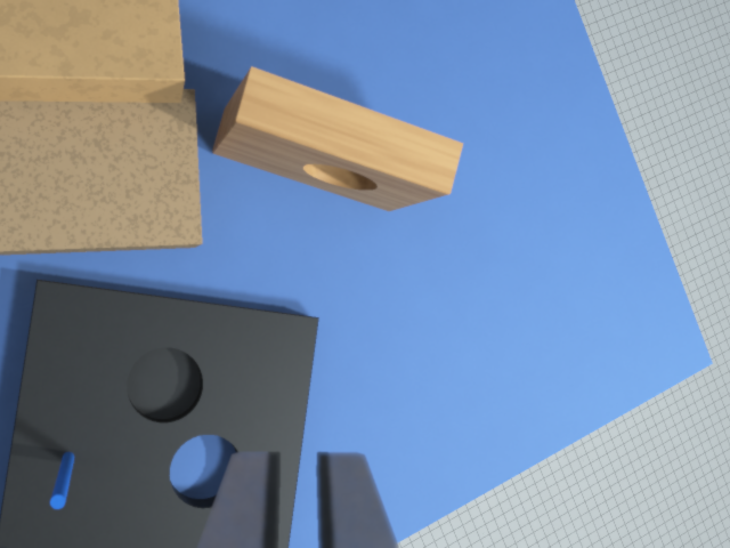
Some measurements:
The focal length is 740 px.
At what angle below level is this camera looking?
Roughly 70°
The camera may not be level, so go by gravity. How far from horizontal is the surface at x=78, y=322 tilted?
Roughly 0°
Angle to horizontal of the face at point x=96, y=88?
Roughly 76°
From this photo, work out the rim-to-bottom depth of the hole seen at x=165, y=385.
Roughly 0.009 m
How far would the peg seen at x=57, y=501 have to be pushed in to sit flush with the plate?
Roughly 0.062 m
